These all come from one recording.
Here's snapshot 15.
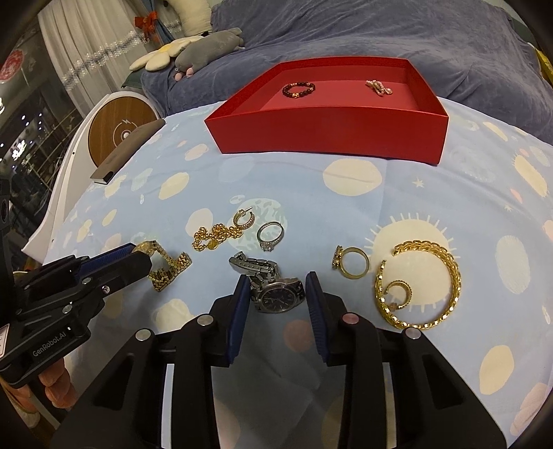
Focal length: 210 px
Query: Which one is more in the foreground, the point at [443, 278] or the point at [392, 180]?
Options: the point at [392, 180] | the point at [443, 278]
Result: the point at [443, 278]
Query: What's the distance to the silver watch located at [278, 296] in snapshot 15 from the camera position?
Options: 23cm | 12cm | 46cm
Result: 12cm
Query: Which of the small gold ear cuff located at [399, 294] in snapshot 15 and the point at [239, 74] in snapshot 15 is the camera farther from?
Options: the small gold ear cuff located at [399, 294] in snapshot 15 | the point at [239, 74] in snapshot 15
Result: the point at [239, 74] in snapshot 15
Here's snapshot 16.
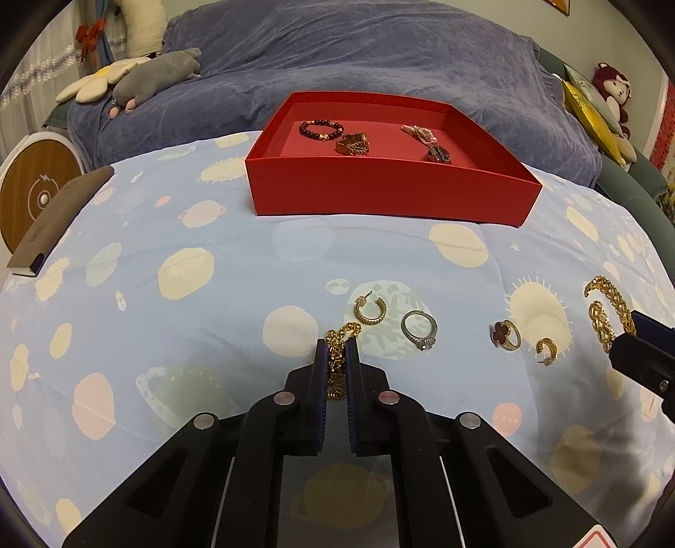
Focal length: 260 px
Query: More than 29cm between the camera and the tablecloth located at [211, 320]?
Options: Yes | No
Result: No
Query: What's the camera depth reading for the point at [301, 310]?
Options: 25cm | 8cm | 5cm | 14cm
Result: 14cm
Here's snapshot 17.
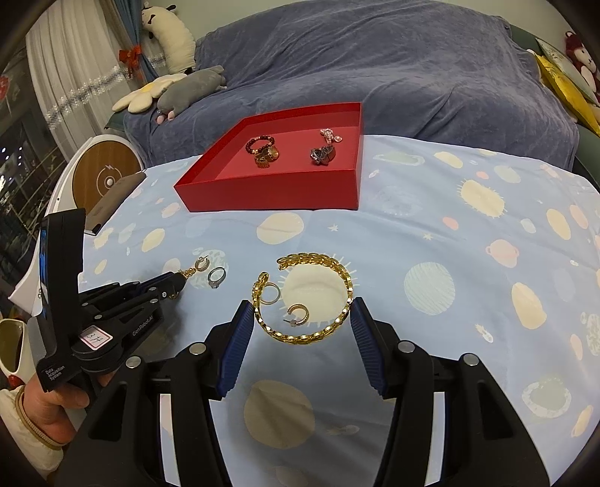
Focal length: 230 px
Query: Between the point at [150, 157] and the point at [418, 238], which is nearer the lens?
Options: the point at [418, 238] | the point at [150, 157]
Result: the point at [418, 238]
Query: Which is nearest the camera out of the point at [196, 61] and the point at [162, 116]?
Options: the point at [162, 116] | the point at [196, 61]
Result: the point at [162, 116]
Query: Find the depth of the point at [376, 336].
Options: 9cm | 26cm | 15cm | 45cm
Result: 9cm
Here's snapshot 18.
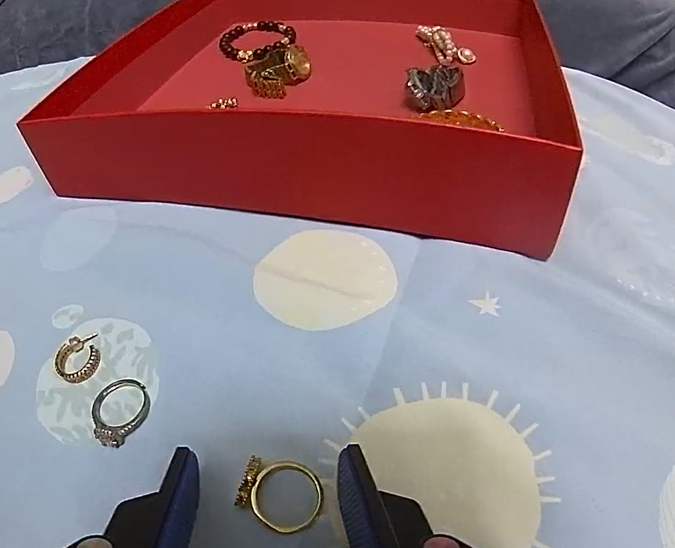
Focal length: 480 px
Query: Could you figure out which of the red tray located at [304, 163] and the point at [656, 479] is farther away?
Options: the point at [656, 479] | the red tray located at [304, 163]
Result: the red tray located at [304, 163]
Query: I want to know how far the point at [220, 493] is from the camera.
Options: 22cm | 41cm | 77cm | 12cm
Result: 12cm
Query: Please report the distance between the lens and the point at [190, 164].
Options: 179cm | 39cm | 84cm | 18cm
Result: 18cm
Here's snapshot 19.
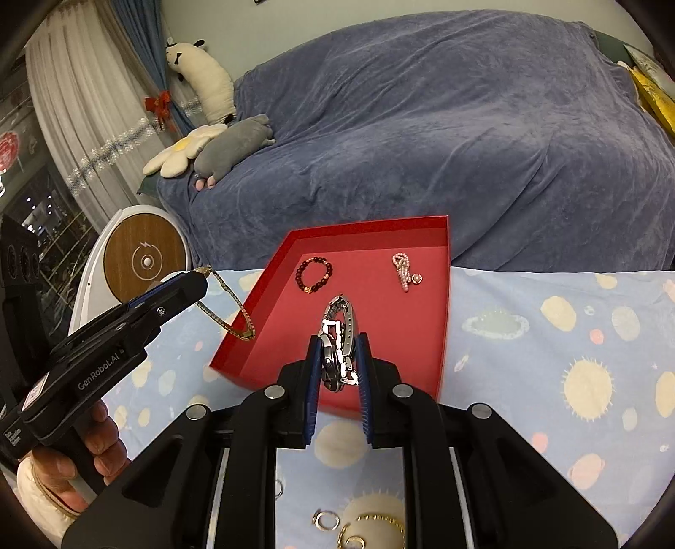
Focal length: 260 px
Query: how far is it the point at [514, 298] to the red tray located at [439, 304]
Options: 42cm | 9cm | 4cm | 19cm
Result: 9cm
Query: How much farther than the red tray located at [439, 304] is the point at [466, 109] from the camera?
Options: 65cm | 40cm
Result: 40cm
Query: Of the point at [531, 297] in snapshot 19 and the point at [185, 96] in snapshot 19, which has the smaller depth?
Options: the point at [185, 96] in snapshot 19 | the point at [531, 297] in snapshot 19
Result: the point at [531, 297] in snapshot 19
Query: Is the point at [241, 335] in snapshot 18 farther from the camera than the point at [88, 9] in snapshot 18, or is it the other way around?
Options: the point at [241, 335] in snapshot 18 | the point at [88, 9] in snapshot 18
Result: the point at [88, 9] in snapshot 18
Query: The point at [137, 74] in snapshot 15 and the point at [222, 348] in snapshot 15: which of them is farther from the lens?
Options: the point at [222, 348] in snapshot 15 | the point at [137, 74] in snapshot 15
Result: the point at [137, 74] in snapshot 15
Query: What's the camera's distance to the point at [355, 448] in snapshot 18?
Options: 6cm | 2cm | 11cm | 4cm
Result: 11cm
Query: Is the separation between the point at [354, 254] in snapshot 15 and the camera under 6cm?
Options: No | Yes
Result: No
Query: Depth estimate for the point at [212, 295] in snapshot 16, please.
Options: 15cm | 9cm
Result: 15cm
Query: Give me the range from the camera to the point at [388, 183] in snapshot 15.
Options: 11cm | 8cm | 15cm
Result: 15cm
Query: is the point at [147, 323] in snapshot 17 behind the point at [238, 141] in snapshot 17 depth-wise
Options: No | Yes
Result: No
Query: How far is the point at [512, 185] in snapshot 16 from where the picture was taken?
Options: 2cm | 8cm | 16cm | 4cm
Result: 16cm
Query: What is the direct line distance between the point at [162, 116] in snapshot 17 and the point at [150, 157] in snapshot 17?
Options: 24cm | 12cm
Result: 24cm
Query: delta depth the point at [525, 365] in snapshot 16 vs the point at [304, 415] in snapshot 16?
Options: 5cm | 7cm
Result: 5cm
